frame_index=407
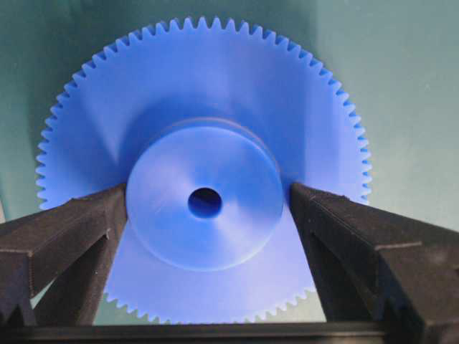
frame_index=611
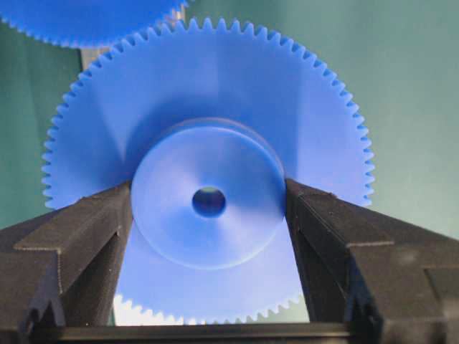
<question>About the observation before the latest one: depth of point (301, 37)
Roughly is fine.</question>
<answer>17 cm.</answer>
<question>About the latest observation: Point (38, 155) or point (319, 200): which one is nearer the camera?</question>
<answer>Point (319, 200).</answer>
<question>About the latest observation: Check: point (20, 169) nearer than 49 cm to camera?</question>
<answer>Yes.</answer>
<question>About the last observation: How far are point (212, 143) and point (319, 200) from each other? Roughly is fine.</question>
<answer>4 cm.</answer>
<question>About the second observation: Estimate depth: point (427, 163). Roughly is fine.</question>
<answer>31 cm.</answer>
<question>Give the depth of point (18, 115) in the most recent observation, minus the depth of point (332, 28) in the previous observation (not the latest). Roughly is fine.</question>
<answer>14 cm.</answer>
